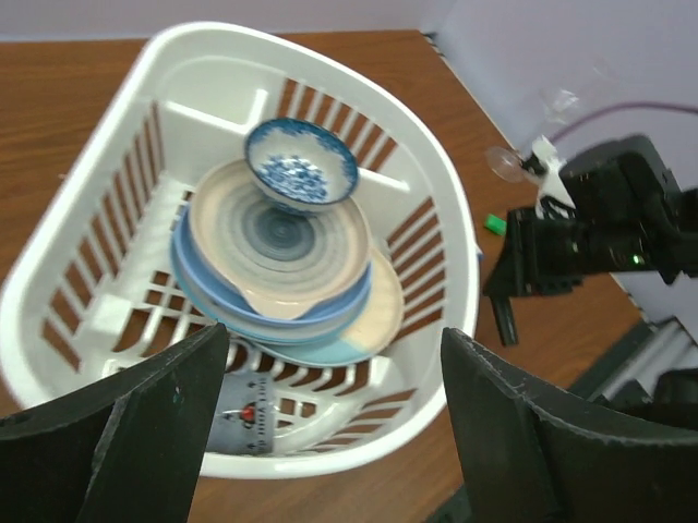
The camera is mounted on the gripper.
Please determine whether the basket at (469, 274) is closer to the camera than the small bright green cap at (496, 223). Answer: Yes.
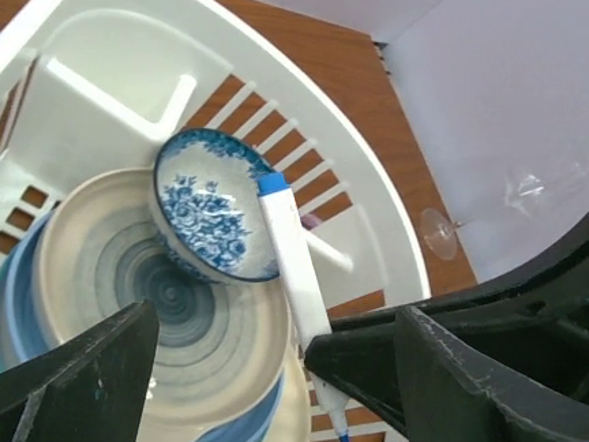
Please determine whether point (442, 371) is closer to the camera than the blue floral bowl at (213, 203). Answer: Yes.
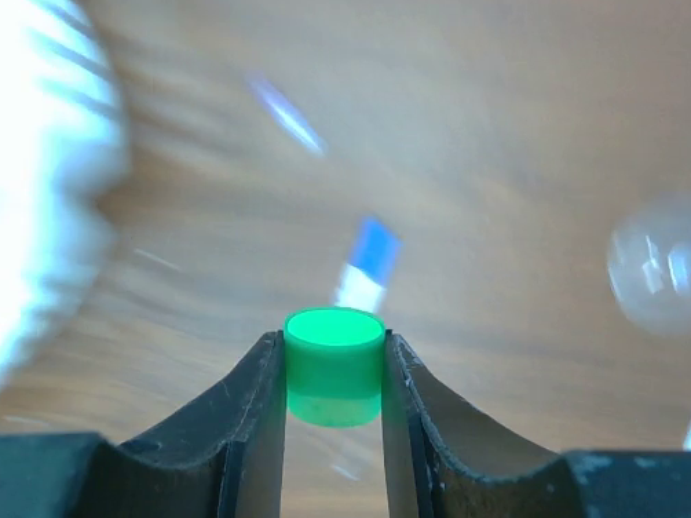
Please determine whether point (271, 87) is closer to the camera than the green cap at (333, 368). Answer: No.
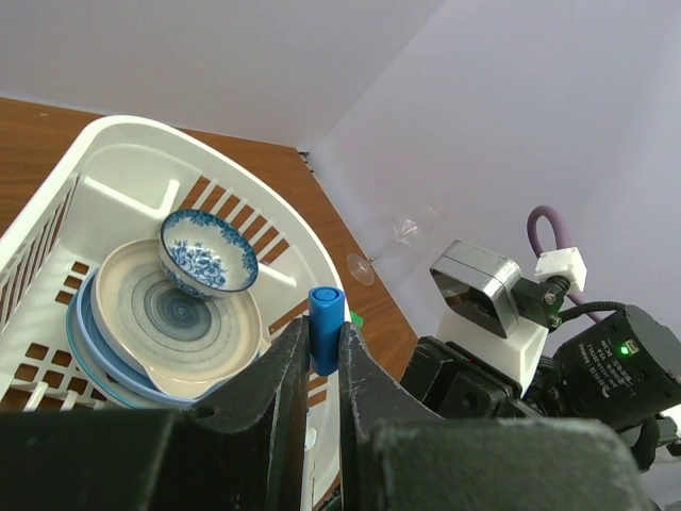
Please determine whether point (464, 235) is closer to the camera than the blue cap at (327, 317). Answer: No.
